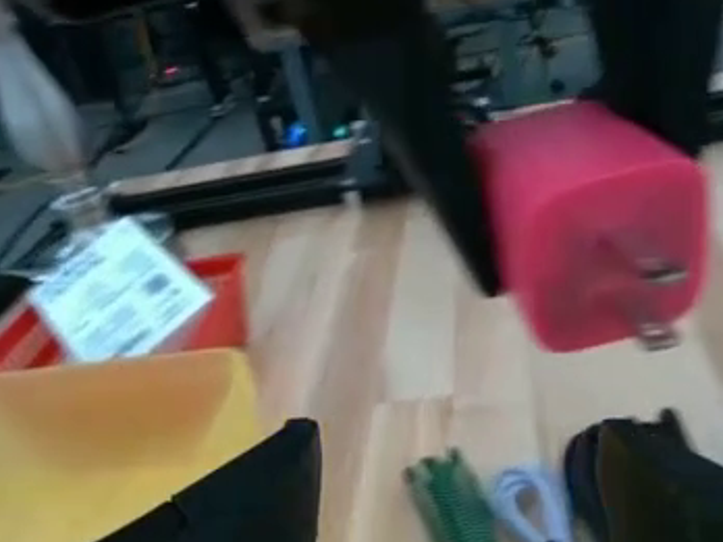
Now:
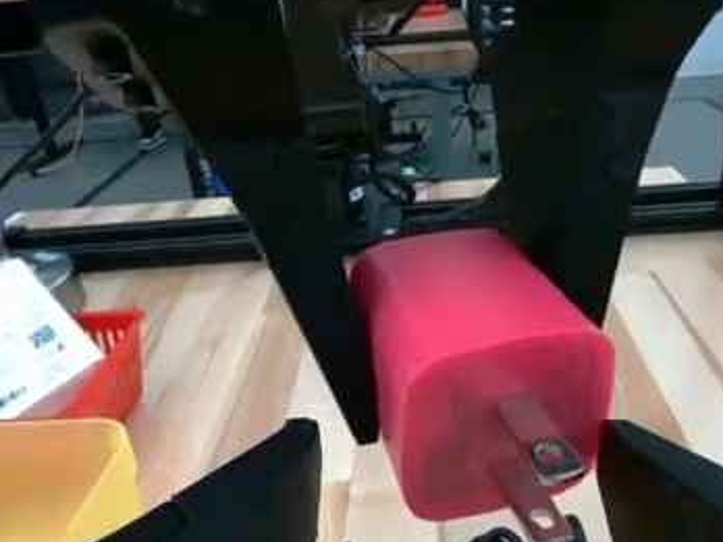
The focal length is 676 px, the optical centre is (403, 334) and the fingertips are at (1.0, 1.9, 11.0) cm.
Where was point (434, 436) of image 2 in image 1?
[553, 272]
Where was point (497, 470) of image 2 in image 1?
[611, 298]
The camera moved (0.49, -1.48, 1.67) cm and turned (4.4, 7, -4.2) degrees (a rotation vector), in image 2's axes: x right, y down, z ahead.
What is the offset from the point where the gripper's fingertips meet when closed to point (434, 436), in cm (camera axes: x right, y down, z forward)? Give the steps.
Same point in image 1: (553, 272)
Lens distortion: small
Without the rotation = (553, 272) rotated by (-4.4, -7, 4.2) degrees = (470, 333)
Disparity in y = 333 - 436 = -103 px
Pixels from centre = 333 - 334 = -1 px
Depth = (focal length * move down - pixels from centre * move ahead) / disparity = (676 * (-1.48) - (-1) * 1.67) / (-103) = (-1000.48 - (-1.67)) / (-103) = -998.81 / (-103) = 9.7 cm
Right of the camera = (x - centre x) * depth / focal length = (434 - 403) * 9.7 / 676 = 0.4 cm
Down from the camera = (y - centre y) * depth / focal length = (436 - 334) * 9.7 / 676 = 1.5 cm
Offset = (right, down, depth) - fingertips = (0.4, 1.5, 9.7) - (1.0, 1.9, 11.0) = (-0.6, -0.4, -1.3) cm
Between the fingers? yes
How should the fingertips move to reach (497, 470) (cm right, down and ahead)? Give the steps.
Same point in image 1: (611, 298)
Lens distortion: small
Without the rotation = (611, 298) rotated by (-4.4, -7, 4.2) degrees = (524, 362)
Disparity in y = 362 - 470 = -108 px
Pixels from centre = 362 - 334 = 28 px
Depth = (focal length * move down - pixels from centre * move ahead) / disparity = (676 * (-1.48) - 28 * 1.67) / (-108) = (-1000.48 - 46.76) / (-108) = -1047.24 / (-108) = 9.7 cm
Right of the camera = (x - centre x) * depth / focal length = (497 - 403) * 9.7 / 676 = 1.3 cm
Down from the camera = (y - centre y) * depth / focal length = (470 - 334) * 9.7 / 676 = 2.0 cm
Offset = (right, down, depth) - fingertips = (1.3, 2.0, 9.7) - (1.0, 1.9, 11.0) = (0.3, 0.1, -1.3) cm
Between the fingers? yes
